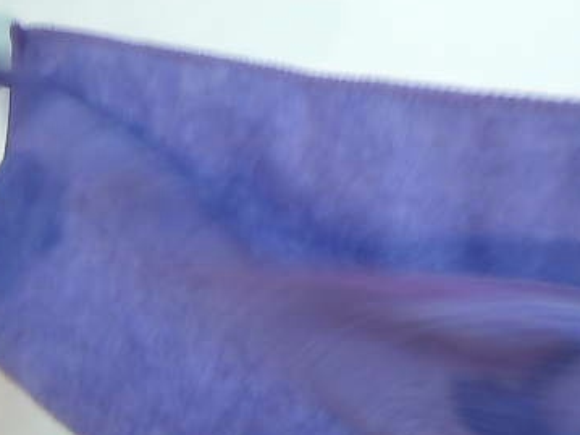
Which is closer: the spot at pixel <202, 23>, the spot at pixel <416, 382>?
the spot at pixel <416, 382>
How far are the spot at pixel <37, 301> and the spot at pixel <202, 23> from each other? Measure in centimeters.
12.8 cm
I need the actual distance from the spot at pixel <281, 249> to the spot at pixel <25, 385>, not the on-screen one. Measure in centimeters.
14.2 cm
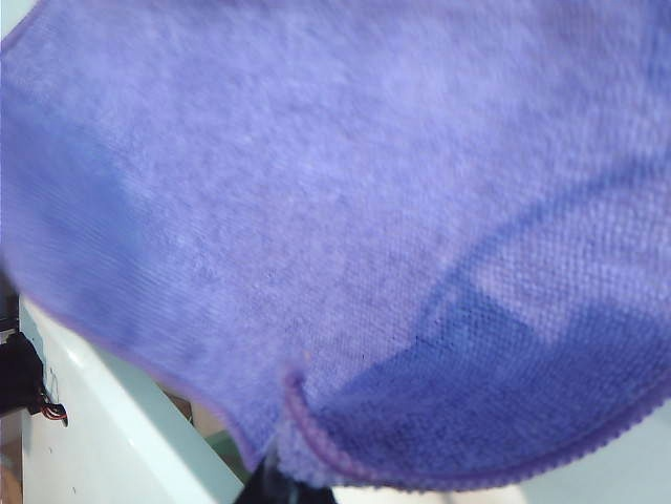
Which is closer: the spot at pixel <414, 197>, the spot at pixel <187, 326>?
the spot at pixel <414, 197>
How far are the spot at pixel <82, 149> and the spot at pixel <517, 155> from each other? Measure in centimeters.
19.7 cm
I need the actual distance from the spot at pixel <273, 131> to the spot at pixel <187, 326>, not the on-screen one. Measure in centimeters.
8.9 cm
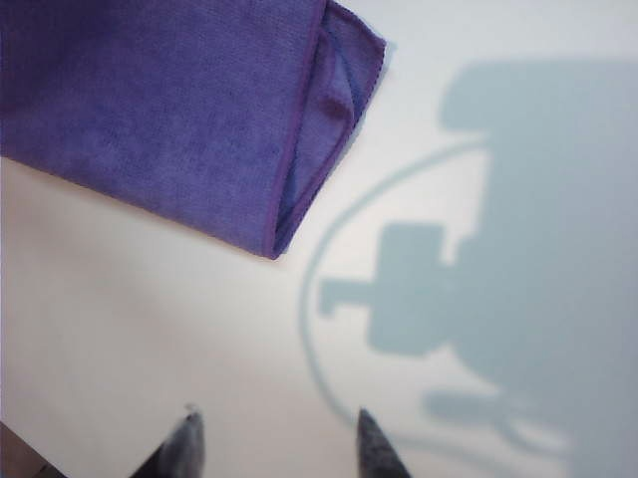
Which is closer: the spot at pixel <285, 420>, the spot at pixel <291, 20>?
the spot at pixel <291, 20>
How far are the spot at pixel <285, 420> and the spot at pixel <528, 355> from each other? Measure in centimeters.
13.3 cm
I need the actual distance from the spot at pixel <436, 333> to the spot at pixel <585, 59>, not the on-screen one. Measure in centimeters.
14.1 cm
